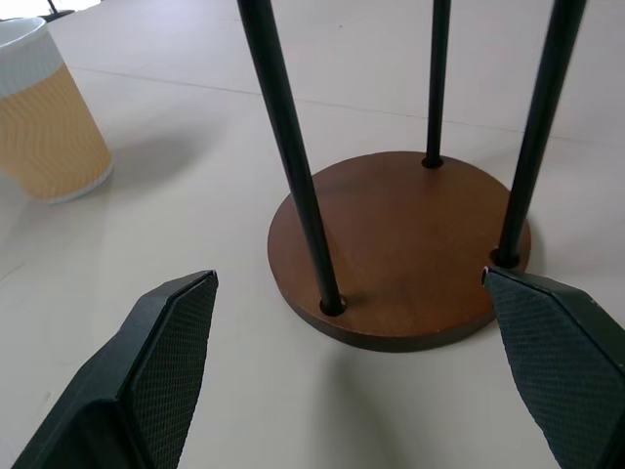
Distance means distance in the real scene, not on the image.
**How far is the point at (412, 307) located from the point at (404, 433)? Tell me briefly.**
approx 1.6 inches

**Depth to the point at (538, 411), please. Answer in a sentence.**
Its depth is about 3.1 inches.

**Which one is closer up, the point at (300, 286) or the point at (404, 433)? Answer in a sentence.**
The point at (404, 433) is closer to the camera.

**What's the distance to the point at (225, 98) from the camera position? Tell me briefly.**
12.2 inches from the camera.

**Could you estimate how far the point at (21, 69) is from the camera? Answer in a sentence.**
It's about 7.7 inches away.

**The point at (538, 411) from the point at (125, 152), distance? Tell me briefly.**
Approximately 11.1 inches.

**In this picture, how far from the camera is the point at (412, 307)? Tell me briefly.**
Estimated at 5.3 inches.

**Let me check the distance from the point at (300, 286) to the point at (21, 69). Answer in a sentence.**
They're about 7.2 inches apart.

